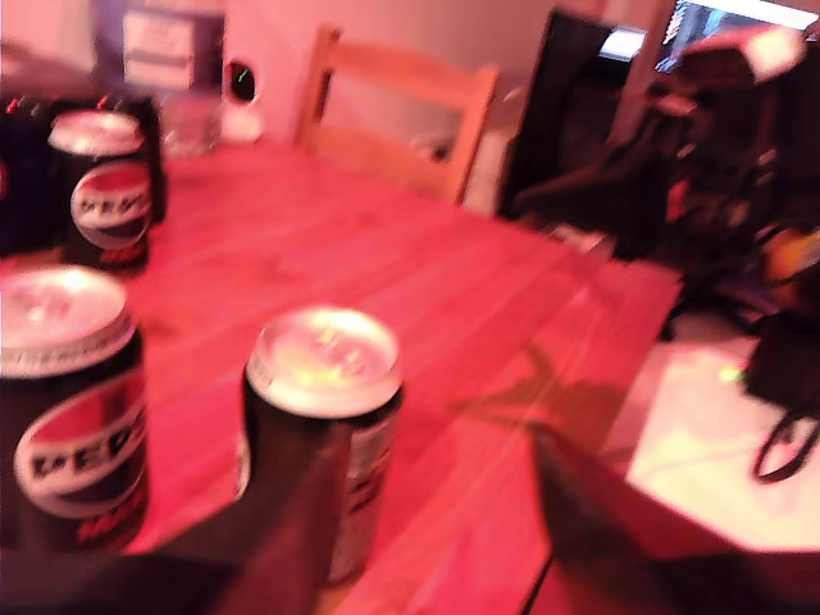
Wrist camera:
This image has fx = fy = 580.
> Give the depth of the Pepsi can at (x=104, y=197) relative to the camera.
422 mm
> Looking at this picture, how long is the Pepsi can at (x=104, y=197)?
119 mm
